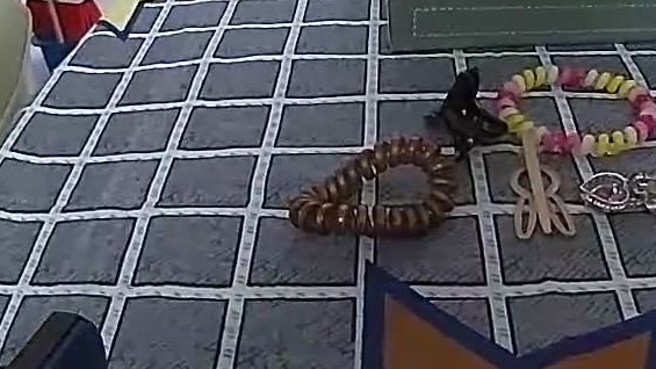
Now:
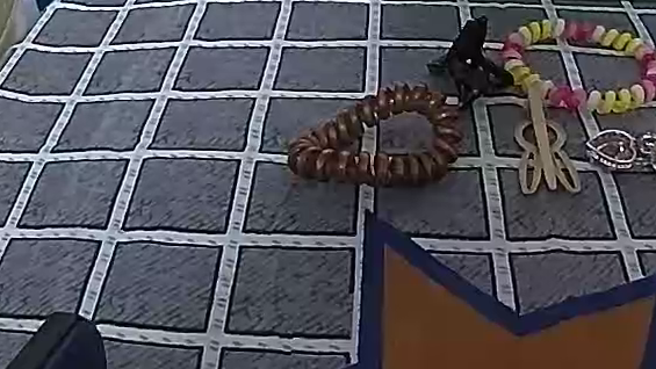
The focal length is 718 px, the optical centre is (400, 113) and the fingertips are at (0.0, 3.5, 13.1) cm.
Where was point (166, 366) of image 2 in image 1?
out of view
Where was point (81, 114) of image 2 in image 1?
[90, 174]
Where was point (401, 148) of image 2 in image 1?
[399, 199]
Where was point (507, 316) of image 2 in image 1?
[505, 357]
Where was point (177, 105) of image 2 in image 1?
[182, 163]
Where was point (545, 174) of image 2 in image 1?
[539, 219]
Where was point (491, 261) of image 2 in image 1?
[488, 305]
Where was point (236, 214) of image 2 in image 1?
[240, 268]
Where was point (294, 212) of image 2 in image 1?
[296, 265]
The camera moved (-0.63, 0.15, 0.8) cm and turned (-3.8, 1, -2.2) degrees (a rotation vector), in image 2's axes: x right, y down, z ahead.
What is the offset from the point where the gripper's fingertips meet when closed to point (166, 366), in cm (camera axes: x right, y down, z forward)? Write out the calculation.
Same point in image 1: out of view, so can't triangulate
Depth ≈ 18.5 cm
Right of the camera ≈ -6.6 cm
Down from the camera ≈ 7.1 cm
From the fingertips = (right, down, depth) − fingertips = (-6.6, 7.1, 18.5) − (0.0, 3.5, 13.1) = (-6.6, 3.6, 5.4) cm
Between the fingers? no
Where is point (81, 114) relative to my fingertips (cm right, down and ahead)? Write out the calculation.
Same point in image 1: (90, 174)
Lens distortion: too large to triangulate
Depth ≈ 27.6 cm
Right of the camera ≈ -13.2 cm
Down from the camera ≈ 0.0 cm
From the fingertips = (right, down, depth) − fingertips = (-13.2, 0.0, 27.6) − (0.0, 3.5, 13.1) = (-13.2, -3.5, 14.5) cm
Between the fingers? no
